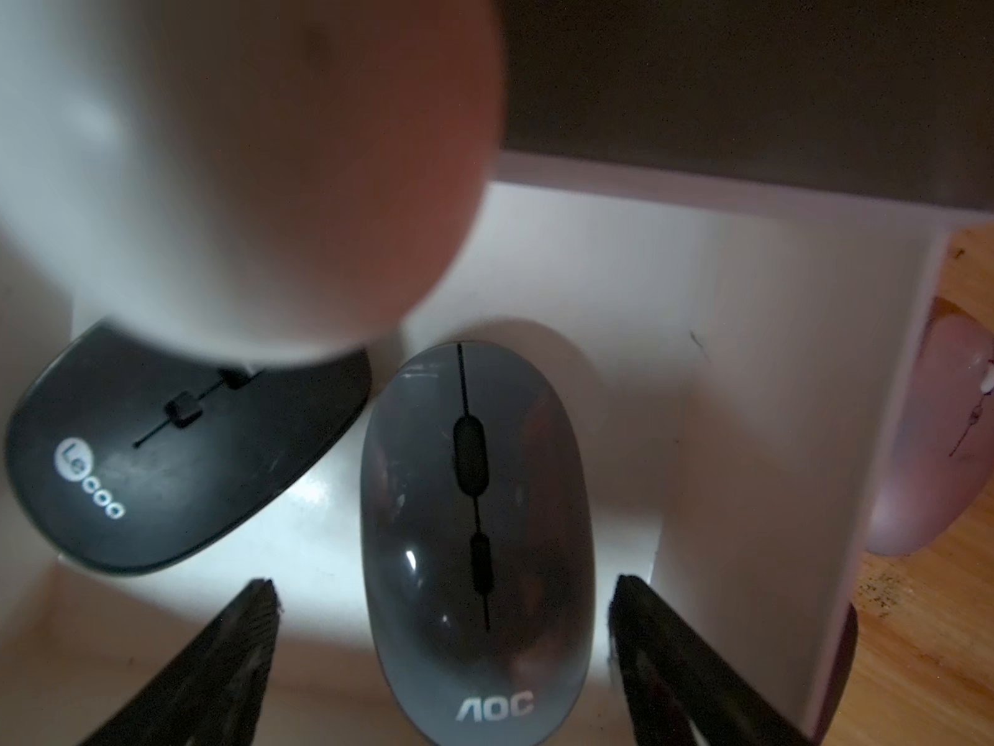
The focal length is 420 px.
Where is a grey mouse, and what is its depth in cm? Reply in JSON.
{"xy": [476, 516], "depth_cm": 9.9}
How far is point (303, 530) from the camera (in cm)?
12.9
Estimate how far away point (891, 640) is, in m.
0.215
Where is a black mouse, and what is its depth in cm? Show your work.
Position in the image: (139, 465)
Opposite edges: (6, 437), (307, 470)
Span in pixels = √((307 - 6)² + (470 - 437)²) = 303 px
Physical span ≈ 6.9 cm
Depth = focal length · physical span / span in pixels = 420 · 6.9 / 303 = 9.6 cm
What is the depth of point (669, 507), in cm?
13.1
